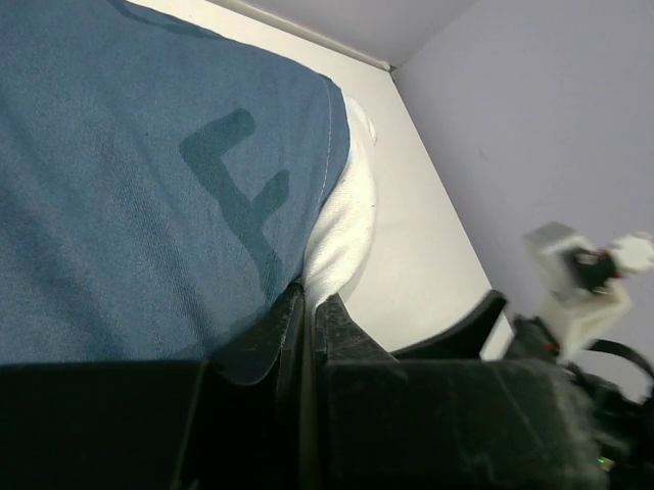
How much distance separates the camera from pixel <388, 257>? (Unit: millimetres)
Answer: 522mm
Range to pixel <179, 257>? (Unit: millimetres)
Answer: 131mm
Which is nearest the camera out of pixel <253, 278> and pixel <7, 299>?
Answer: pixel <7, 299>
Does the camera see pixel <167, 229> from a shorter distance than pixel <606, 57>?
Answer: yes
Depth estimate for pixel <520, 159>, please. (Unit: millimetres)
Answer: 711mm
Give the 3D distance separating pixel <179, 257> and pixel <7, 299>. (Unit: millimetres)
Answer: 46mm
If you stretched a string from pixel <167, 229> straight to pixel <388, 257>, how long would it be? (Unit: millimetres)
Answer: 413mm
